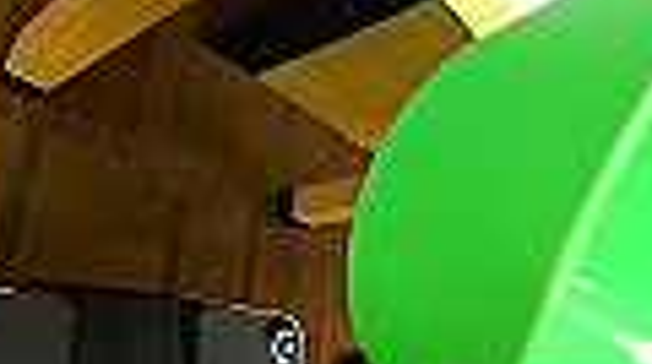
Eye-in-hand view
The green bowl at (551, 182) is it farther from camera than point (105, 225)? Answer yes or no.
No
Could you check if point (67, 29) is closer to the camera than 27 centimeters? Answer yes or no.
No
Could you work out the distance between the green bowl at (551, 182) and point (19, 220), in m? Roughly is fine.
I'd say 0.93 meters.
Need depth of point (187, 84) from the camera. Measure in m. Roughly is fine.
That's 1.13 meters.
